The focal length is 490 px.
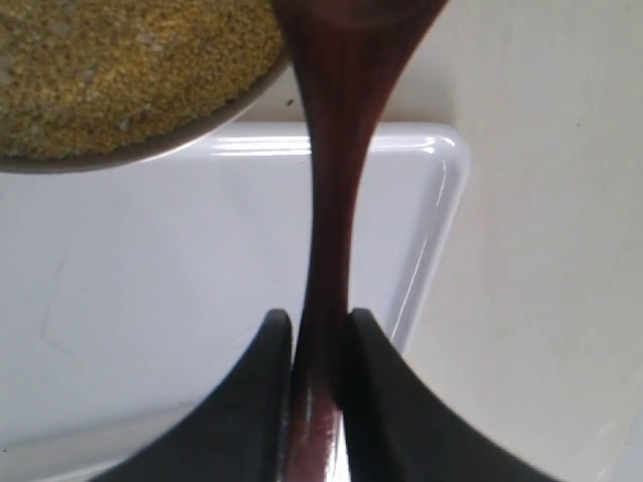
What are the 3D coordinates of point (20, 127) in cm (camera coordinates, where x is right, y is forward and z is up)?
(-7.5, 12.5, 2.3)

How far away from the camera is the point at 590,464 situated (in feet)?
2.161

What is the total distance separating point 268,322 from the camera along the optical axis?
0.109m

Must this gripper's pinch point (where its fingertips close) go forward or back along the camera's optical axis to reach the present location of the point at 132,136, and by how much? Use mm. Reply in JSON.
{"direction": "forward", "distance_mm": 20}

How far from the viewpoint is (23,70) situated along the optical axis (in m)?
0.121

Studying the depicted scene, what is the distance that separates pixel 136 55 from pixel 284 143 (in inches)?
4.08

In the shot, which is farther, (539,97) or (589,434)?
(589,434)

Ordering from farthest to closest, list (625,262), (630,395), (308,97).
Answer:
(630,395), (625,262), (308,97)

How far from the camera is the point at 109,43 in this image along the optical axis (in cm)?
12.6

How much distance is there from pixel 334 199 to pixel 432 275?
0.230 m

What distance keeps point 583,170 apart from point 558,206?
0.094ft

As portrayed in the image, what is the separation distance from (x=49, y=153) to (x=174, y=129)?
3.3 centimetres

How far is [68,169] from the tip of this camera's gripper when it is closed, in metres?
0.078

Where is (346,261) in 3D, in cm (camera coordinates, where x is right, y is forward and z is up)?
(0.5, 10.1, -0.9)

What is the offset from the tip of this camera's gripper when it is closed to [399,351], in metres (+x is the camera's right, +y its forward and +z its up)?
(0.055, 0.220, -0.059)

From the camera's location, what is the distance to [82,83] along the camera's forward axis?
12.6 centimetres

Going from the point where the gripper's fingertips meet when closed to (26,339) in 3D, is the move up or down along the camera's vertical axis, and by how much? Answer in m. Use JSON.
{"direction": "down", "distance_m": 0.022}

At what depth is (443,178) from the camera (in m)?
0.281

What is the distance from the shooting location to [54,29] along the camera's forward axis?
12.2cm

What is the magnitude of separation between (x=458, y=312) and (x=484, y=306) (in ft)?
0.081

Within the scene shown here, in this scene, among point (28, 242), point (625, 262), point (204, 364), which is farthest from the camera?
point (625, 262)

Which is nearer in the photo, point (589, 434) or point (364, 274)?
point (364, 274)

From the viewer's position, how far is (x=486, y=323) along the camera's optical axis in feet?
1.256

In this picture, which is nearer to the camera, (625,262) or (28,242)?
(28,242)

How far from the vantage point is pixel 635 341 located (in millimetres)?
521

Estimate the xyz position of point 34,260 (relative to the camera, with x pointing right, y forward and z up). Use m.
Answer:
(-0.119, 0.208, -0.017)

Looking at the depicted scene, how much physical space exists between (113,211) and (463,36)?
18.4 cm
